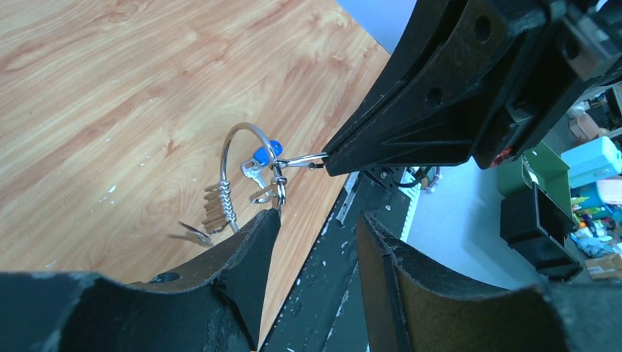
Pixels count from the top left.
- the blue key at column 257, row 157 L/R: left
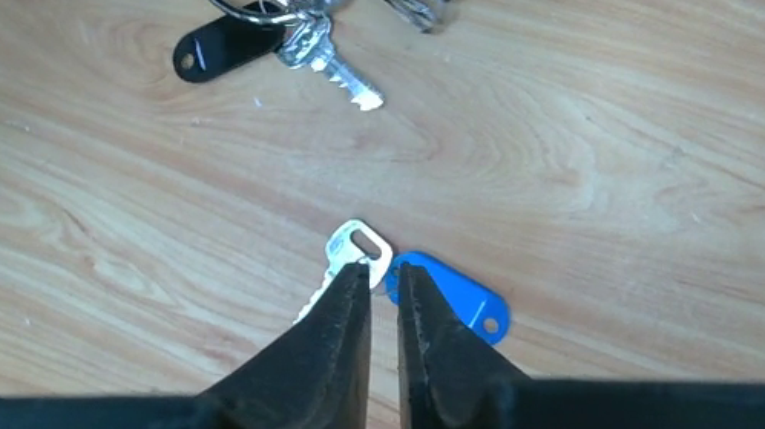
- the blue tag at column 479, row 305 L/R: right
